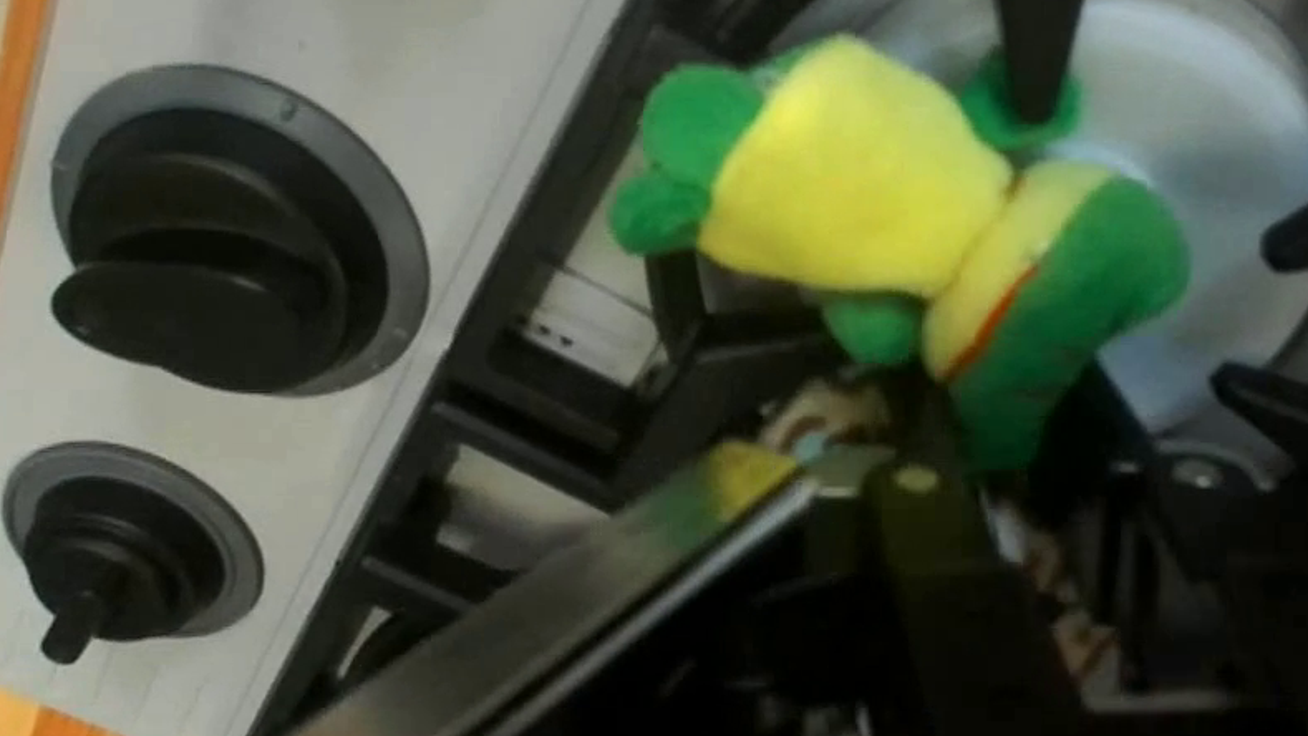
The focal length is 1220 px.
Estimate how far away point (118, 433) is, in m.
0.215
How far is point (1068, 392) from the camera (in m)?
0.147
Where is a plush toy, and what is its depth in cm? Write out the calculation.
Pixel: (836, 178)
Opposite edges: (685, 67), (1112, 336)
Size in pixels = sqrt((1112 - 685)^2 + (336 - 67)^2) = 505 px
Physical size: about 5.9 cm
Distance from the camera = focal length * physical size / size in pixels = 1220 * 5.9 / 505 = 14.3 cm
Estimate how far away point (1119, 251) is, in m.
0.140
